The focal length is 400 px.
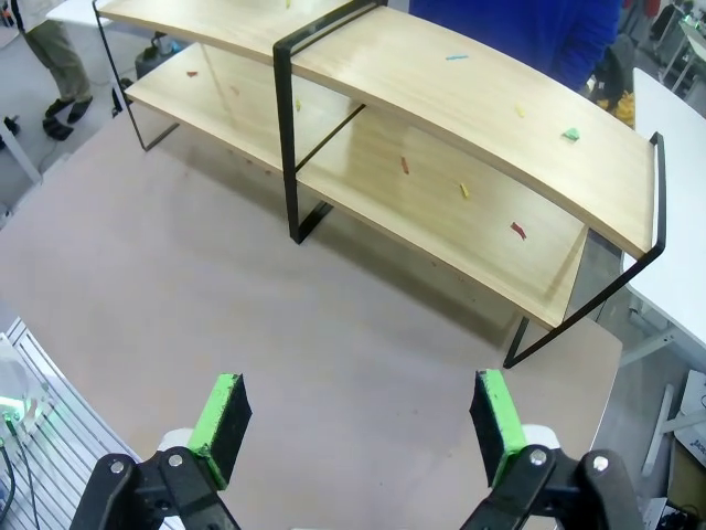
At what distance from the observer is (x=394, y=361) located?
0.58 meters

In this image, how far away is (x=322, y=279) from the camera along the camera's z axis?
0.63m

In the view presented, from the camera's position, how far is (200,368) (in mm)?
551

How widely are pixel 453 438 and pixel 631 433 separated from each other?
153.0cm

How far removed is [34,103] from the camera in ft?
6.84

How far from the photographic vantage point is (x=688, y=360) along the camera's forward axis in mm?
1584

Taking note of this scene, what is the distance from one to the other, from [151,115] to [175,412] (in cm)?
66.4

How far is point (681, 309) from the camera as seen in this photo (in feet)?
2.21

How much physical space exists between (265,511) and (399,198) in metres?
0.46

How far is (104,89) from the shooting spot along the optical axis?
211.7cm

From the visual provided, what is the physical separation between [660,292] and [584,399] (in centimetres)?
36.5

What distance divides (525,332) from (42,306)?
0.85m

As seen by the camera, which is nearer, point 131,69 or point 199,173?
point 199,173

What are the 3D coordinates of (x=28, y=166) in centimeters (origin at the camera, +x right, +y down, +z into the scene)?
(-179.4, -59.5, 161.0)

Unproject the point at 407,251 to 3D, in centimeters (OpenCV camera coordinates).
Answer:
(9.2, -3.8, 66.4)

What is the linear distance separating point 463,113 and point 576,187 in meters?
0.12

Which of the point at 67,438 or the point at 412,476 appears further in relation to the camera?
the point at 67,438

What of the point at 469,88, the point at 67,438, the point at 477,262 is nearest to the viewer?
the point at 469,88

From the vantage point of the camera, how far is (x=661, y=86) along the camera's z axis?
1.15 m

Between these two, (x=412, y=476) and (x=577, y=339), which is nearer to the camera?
(x=412, y=476)

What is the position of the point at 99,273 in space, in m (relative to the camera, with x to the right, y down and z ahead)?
(-0.447, -0.001, 0.605)

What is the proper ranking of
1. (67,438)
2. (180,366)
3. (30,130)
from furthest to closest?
(30,130) → (67,438) → (180,366)

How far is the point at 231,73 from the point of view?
0.63 m
